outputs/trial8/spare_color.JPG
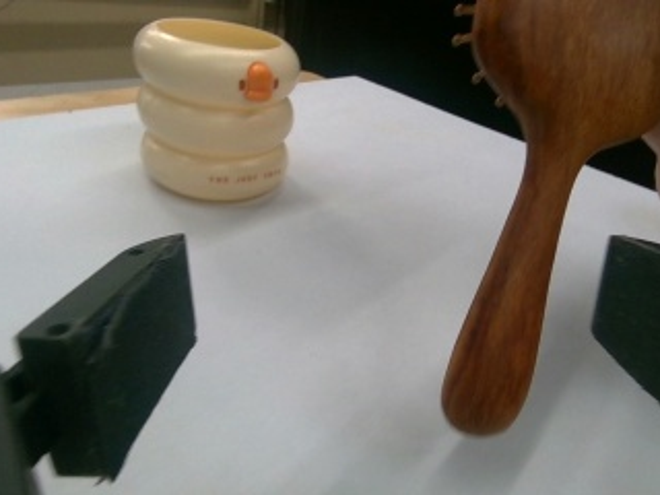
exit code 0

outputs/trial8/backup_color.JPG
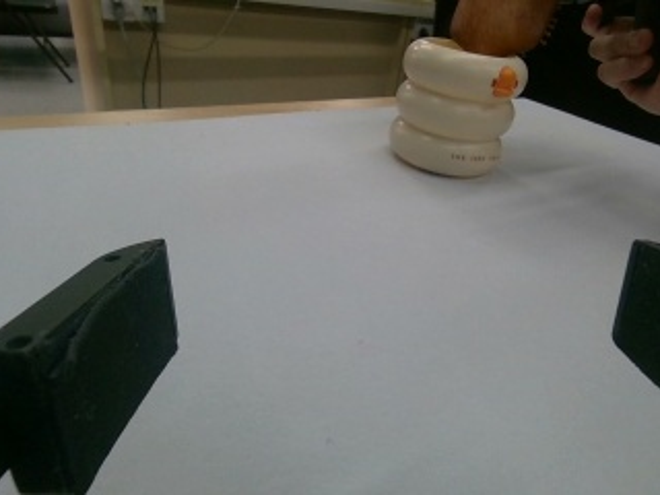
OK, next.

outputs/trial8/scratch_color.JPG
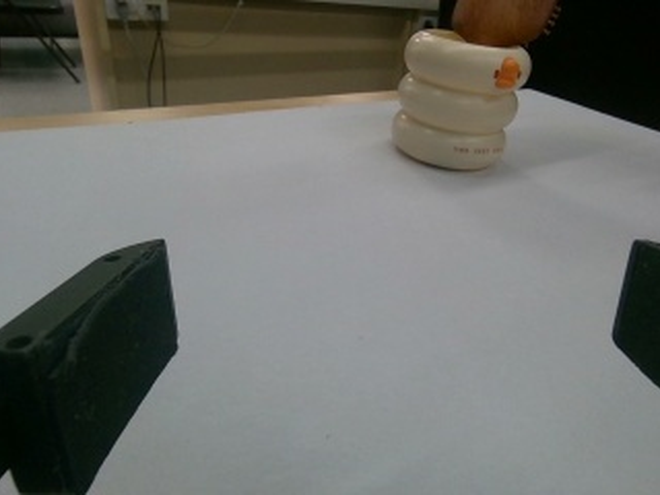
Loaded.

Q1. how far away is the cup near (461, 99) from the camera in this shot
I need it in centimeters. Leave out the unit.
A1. 34.9

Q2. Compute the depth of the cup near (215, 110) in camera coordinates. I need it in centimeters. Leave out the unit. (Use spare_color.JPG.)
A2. 27.4

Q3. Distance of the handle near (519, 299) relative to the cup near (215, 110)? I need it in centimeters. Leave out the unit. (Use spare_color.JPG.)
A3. 21.2

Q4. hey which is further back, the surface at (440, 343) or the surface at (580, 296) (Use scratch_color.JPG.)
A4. surface at (580, 296)

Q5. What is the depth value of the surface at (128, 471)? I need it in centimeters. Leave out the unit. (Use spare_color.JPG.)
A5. 15.8

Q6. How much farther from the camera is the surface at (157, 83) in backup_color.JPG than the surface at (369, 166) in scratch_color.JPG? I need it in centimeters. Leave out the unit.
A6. 111.8

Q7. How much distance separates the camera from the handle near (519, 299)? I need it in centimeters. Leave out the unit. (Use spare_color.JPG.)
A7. 13.7

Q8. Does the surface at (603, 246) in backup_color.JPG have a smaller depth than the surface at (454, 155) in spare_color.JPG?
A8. yes

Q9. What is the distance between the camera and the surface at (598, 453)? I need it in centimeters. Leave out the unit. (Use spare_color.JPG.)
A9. 19.1

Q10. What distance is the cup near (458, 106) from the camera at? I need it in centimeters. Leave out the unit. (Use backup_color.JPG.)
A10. 35.2

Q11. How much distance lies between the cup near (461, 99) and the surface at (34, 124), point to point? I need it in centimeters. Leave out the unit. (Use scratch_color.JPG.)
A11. 38.1

